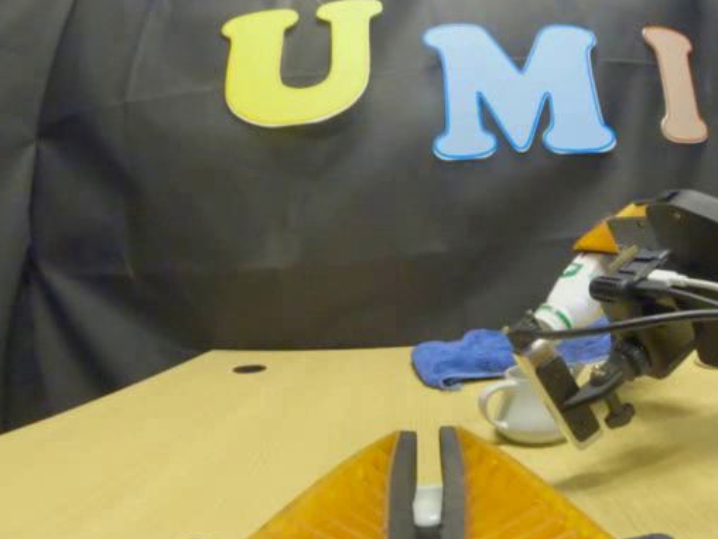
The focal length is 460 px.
Query: I'd like the distance from the camera to the table near <150, 467>.
Result: The camera is 0.370 metres from the table near <150, 467>.
Query: I want to know how far the surface at <423, 234> is from the camera.
Result: I'd estimate 0.812 metres.
Query: From this vantage point, how far off is the surface at <567, 239>?
Result: 0.787 metres or so.
Query: Tell me how far into the scene the surface at <447, 409> sits, measured from the camera.
Result: Approximately 0.508 metres.
Query: Could you figure out which of the surface at <96, 12> and the surface at <534, 427> is farther away?
Result: It's the surface at <96, 12>.
Query: camera to the surface at <674, 122> distance pls
Result: I'd say 0.749 metres.
Query: Depth estimate for the surface at <570, 253>, please.
Result: 0.789 metres, roughly.
